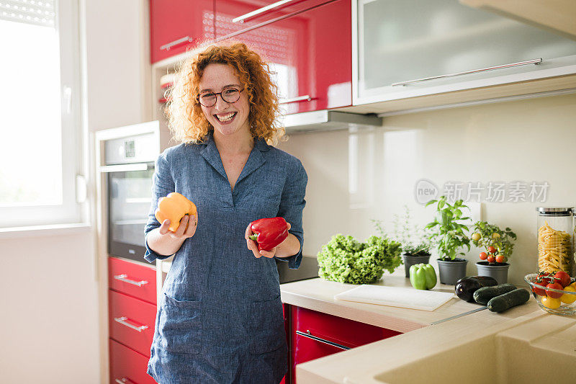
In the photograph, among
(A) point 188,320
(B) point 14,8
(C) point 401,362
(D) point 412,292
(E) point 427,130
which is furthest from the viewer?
(B) point 14,8

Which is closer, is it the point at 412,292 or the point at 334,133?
the point at 412,292

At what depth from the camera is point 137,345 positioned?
7.86 ft

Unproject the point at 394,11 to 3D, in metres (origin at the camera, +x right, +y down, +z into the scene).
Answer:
(0.35, -0.58, 1.64)

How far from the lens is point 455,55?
1.49m

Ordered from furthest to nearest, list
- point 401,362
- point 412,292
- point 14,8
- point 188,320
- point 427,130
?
point 14,8 → point 427,130 → point 412,292 → point 188,320 → point 401,362

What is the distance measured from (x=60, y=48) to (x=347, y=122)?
1.76 metres

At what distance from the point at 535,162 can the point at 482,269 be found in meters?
0.40

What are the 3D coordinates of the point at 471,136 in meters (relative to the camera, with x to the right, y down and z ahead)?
(0.67, -0.20, 1.84)

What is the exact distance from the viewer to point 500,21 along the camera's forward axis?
140 centimetres

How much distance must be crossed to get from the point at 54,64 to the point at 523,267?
2520 mm

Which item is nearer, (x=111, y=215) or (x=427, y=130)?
(x=427, y=130)

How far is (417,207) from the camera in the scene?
2.00 m

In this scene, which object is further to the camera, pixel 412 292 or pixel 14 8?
pixel 14 8

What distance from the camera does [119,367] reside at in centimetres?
260

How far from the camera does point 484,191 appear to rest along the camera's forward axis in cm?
182

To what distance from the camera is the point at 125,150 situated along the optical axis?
2.45 m

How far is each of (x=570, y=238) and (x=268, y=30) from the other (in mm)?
1327

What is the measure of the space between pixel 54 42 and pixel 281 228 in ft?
7.06

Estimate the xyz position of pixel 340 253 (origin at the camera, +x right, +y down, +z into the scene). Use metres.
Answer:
(0.19, 0.22, 1.84)

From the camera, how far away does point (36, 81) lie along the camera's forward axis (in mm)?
2727

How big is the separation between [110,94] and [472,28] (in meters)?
2.06

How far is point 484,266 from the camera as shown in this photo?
1.68 metres
